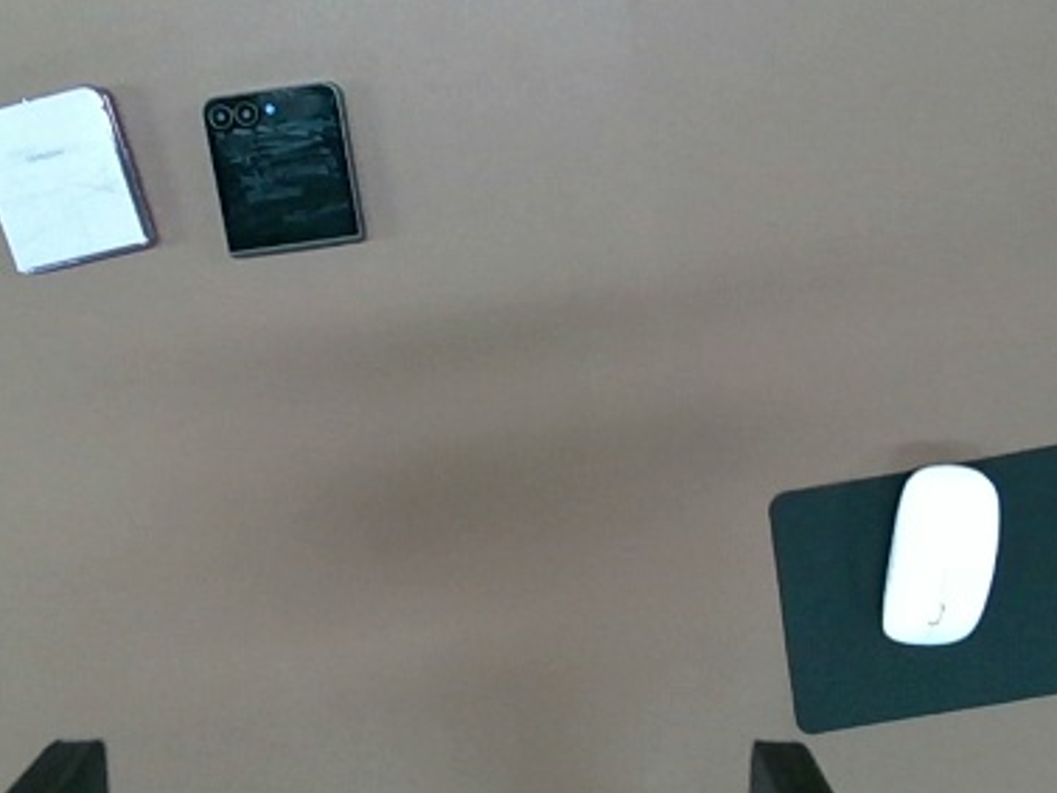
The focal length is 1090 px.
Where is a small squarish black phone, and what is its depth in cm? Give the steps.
Pixel: (281, 155)
Edge pixels: (270, 91), (295, 246)
Size in the image = sqrt((295 - 270)^2 + (246 - 91)^2) = 157 px
Actual size ≈ 8.1 cm
Distance from the camera = focal length * actual size / size in the image = 1090 * 8.1 / 157 = 56.2 cm
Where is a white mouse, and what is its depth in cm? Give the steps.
Pixel: (949, 514)
Edge pixels: (893, 549), (993, 563)
Size in the image = sqrt((993 - 893)^2 + (563 - 549)^2) = 101 px
Actual size ≈ 5.7 cm
Distance from the camera = focal length * actual size / size in the image = 1090 * 5.7 / 101 = 61.5 cm
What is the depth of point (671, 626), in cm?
64.7
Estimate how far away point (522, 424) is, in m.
0.613
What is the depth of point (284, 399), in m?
0.610
